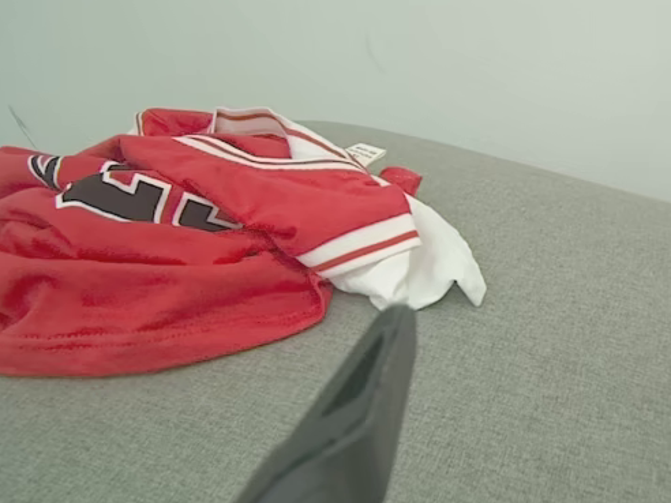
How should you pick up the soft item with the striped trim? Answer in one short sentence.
Pinch a raised fold of the fabric and lift it slowly so it doesn't snag.

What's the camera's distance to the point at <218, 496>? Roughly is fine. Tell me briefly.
Maybe 24 cm.

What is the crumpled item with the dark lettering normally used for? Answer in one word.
Wearing

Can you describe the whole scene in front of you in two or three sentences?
A crumpled red item of clothing with white striped trim and dark lettering lies on a grey fabric surface, with some white fabric beside it. Behind the surface is a plain pale wall. A dark gripper finger reaches in from the bottom of the view.

